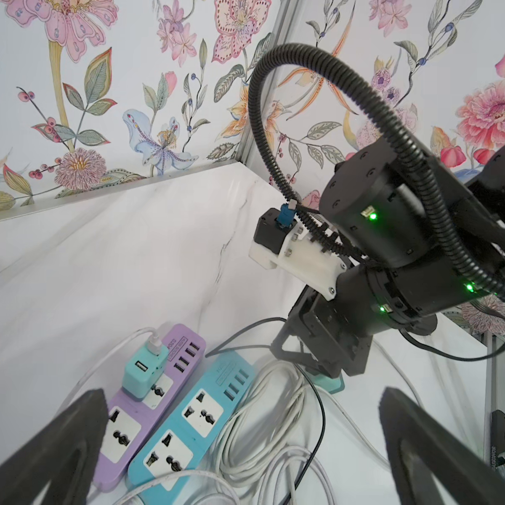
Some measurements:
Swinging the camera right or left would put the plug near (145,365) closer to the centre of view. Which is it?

left

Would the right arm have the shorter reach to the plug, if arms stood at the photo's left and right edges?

no

